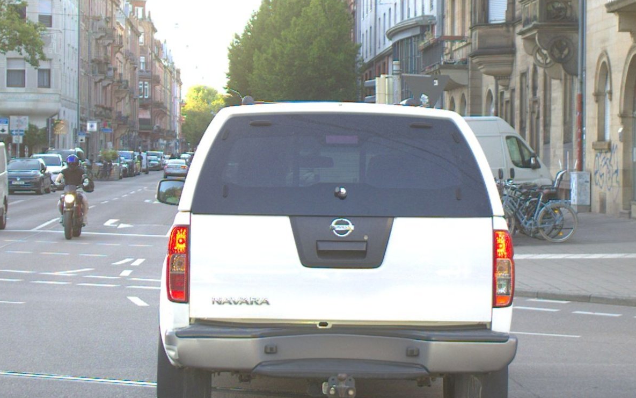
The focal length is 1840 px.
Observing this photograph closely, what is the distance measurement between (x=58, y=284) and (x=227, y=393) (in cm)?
1391

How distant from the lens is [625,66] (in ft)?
138

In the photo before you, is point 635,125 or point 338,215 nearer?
point 338,215

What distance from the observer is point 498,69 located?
5770cm

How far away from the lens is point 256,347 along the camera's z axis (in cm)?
871

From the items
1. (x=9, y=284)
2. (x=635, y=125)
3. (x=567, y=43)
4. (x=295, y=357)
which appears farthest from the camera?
(x=567, y=43)

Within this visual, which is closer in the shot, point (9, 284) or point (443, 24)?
point (9, 284)

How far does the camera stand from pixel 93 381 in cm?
1255

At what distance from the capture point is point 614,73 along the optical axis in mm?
43319

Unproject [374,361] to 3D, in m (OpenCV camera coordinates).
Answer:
(0.27, 0.77, 8.78)

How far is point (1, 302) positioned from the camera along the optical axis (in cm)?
1996

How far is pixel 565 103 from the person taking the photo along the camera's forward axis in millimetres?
51120

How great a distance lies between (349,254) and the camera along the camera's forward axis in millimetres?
8780

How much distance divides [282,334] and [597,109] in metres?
37.2

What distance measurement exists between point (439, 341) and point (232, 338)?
0.99 meters

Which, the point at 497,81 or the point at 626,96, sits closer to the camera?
the point at 626,96

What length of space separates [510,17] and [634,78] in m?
16.2

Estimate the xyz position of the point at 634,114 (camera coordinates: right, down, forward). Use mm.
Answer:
(7051, -1874, 41251)

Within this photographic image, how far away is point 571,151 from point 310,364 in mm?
40895

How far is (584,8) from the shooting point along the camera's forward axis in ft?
151

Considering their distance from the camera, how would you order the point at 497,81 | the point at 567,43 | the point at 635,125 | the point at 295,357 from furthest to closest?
the point at 497,81 > the point at 567,43 > the point at 635,125 > the point at 295,357

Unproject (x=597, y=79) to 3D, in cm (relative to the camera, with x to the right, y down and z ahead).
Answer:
(684, -291, 4528)

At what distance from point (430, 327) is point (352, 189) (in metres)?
0.77
